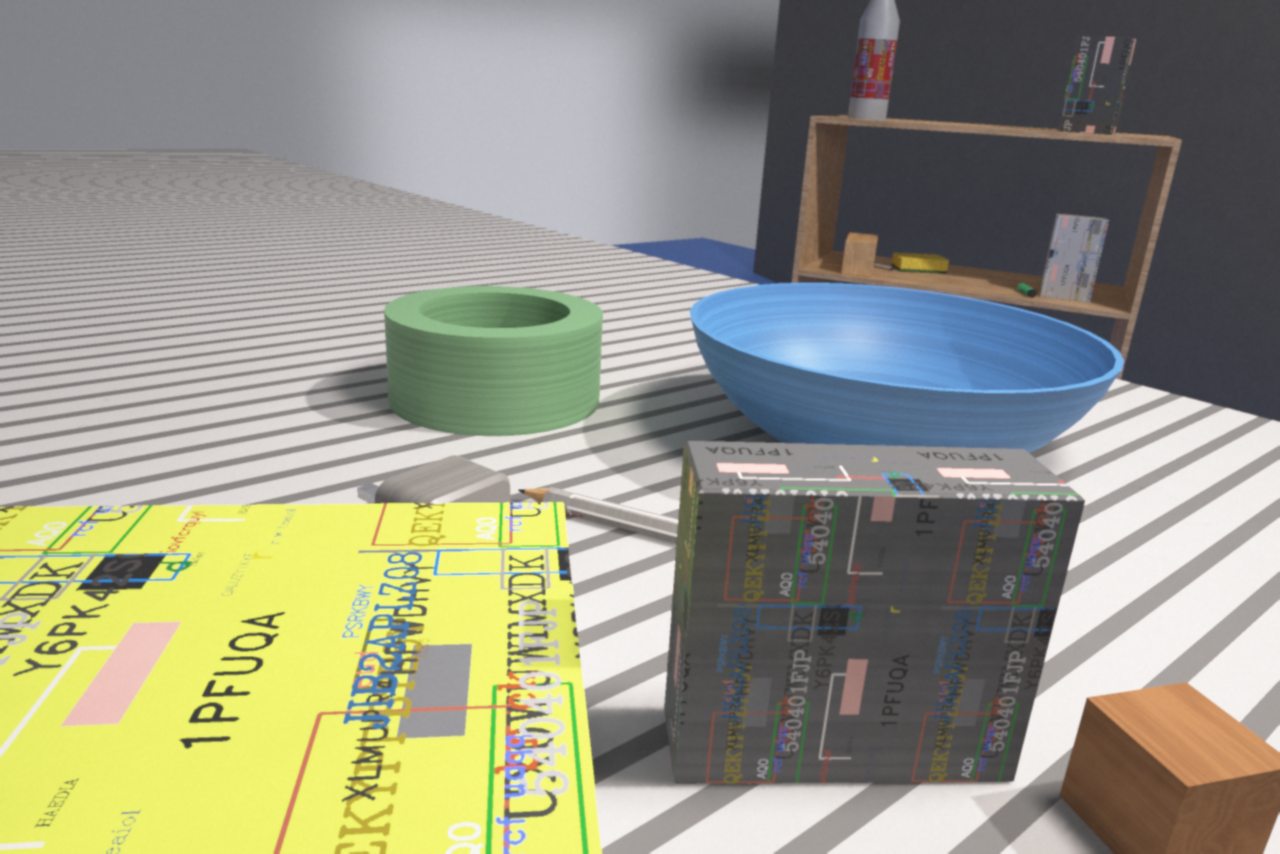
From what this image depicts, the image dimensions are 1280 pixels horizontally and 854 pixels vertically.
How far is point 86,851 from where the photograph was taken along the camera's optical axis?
148mm

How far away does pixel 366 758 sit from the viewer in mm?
171

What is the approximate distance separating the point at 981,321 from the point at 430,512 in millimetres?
337

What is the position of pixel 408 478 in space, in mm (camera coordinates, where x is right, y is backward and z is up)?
(-82, -314, -18)

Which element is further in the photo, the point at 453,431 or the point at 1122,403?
the point at 1122,403

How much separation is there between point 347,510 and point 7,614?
0.086m

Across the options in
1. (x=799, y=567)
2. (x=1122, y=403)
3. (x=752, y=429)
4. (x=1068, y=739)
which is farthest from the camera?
(x=1122, y=403)

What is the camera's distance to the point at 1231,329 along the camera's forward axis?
2546 mm

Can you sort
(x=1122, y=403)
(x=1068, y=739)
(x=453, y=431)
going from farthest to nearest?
(x=1122, y=403), (x=453, y=431), (x=1068, y=739)

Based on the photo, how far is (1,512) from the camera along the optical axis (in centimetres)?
25.5

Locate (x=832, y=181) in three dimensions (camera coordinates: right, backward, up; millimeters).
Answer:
(440, -2040, 561)

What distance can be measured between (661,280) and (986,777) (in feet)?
1.987

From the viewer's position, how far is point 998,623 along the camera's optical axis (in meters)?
0.204

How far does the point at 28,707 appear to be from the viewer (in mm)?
180

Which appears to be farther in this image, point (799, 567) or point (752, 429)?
point (752, 429)

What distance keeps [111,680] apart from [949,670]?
7.28 inches

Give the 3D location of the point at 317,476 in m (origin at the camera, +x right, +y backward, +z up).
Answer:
(-0.133, -0.369, -0.020)

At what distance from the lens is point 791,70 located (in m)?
4.676

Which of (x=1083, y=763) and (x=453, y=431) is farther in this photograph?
(x=453, y=431)

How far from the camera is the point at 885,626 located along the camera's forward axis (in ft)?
0.665

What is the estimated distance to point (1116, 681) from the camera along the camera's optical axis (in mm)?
265

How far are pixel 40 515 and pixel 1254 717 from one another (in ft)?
1.145

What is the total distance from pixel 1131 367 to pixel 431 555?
10.167 feet
